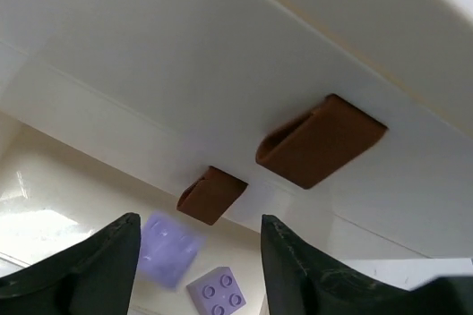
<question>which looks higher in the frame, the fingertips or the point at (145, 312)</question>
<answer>the fingertips</answer>
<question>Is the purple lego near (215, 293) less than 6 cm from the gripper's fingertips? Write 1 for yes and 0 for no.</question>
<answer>0</answer>
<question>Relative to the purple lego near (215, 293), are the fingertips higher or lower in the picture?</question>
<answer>higher</answer>
